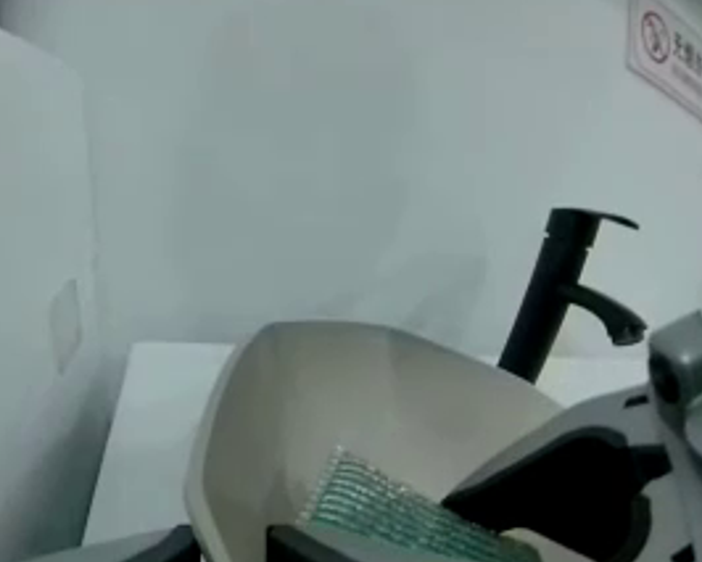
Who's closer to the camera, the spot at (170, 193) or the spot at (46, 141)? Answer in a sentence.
I'd say the spot at (46, 141).
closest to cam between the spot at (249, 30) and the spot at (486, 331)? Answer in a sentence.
The spot at (249, 30) is the nearer one.
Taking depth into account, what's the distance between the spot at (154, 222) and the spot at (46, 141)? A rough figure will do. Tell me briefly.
About 125 mm.
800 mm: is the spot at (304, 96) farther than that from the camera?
No.
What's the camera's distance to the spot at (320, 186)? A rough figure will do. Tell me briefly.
Maybe 357 mm.
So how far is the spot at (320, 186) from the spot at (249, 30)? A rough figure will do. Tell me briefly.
Approximately 144 mm.
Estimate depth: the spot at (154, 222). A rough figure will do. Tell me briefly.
Somewhere near 311 mm.
